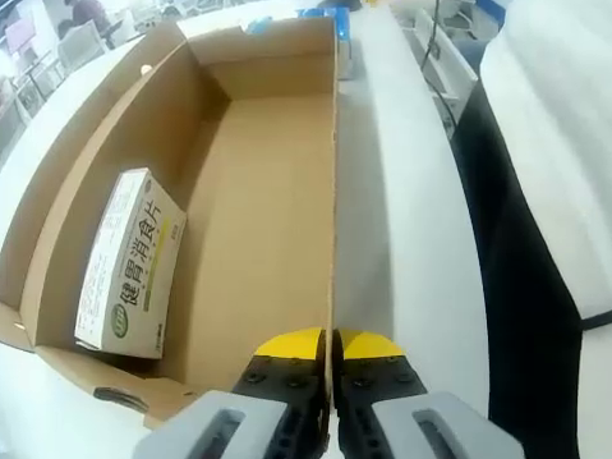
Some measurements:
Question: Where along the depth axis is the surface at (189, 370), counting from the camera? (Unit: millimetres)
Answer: 151 millimetres.

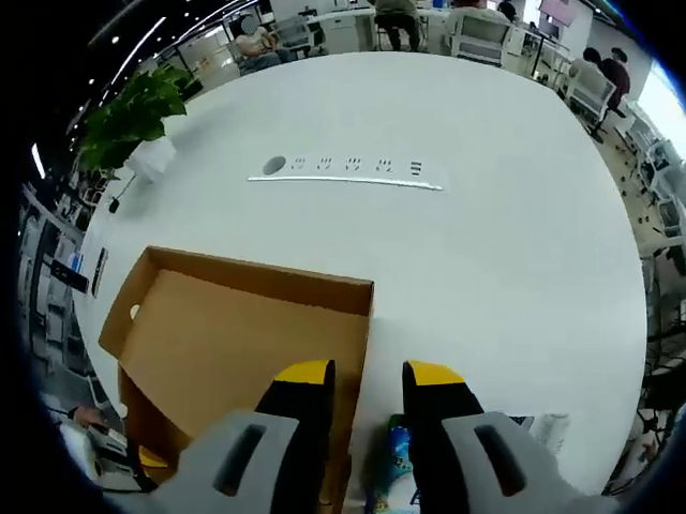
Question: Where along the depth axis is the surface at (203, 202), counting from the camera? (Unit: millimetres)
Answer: 312 millimetres.

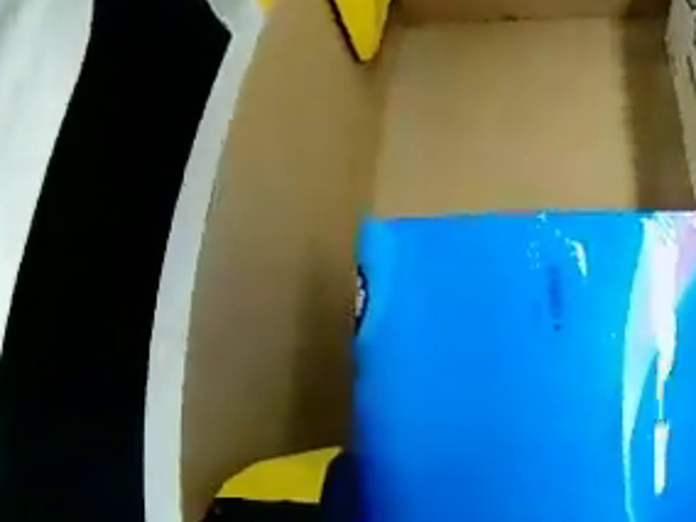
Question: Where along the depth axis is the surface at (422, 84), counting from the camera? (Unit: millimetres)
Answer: 200 millimetres.

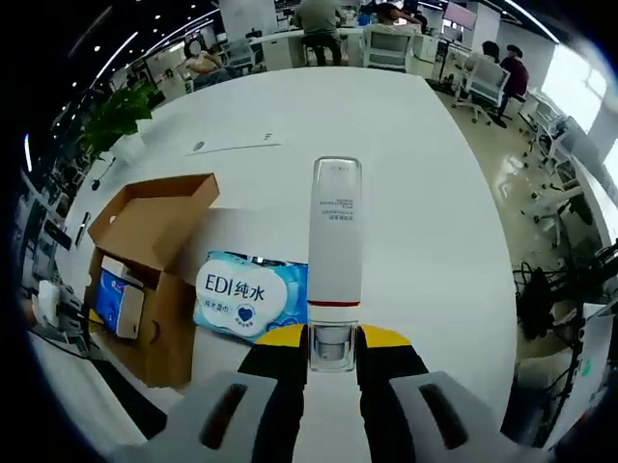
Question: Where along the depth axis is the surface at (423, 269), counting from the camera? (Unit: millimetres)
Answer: 256 millimetres.

